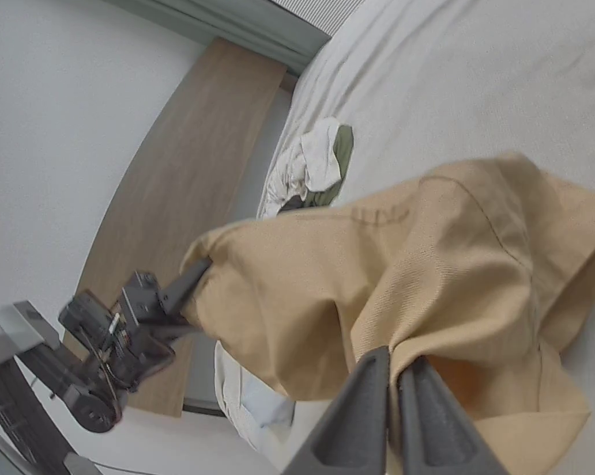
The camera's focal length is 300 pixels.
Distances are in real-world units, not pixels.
As the crow flies, the spot at [410, 128] to the spot at [299, 57] is 117.5 centimeters.
The spot at [261, 169] and the spot at [242, 102] sit about 31.0 centimeters from each other.
The distance between the lens and the spot at [299, 57] is 129.8 centimeters.
Of the spot at [261, 169] and the spot at [297, 116], the camera is closer to the spot at [297, 116].
